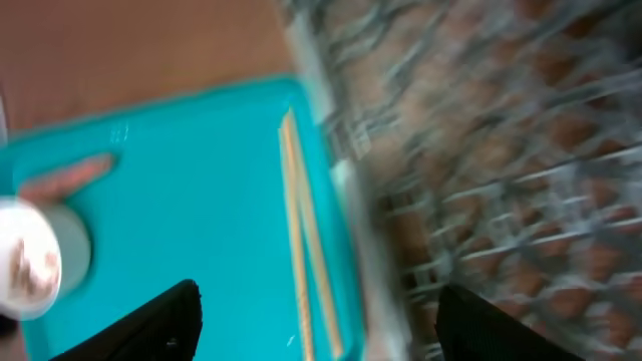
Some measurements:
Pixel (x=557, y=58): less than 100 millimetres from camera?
No
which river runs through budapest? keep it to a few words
the danube
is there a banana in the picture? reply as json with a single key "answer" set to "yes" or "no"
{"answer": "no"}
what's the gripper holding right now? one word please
nothing
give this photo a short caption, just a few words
wooden sticks on a teal tray
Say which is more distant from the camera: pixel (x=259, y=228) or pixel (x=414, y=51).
Farther: pixel (x=259, y=228)
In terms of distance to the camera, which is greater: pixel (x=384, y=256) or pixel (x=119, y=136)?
Pixel (x=119, y=136).
